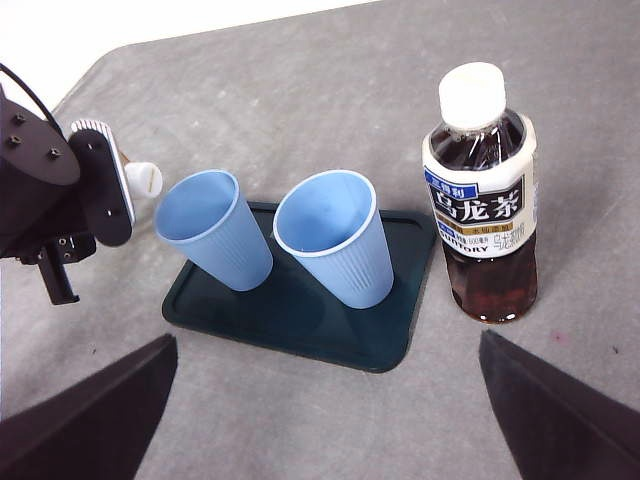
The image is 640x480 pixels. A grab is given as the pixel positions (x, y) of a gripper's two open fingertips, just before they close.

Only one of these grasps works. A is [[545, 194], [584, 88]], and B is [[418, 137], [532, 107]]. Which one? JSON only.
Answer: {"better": "B", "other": "misses"}

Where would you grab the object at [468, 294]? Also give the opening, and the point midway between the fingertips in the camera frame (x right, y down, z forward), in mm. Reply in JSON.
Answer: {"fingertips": [[404, 145], [553, 128]], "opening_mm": 75, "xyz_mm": [78, -54, 242]}

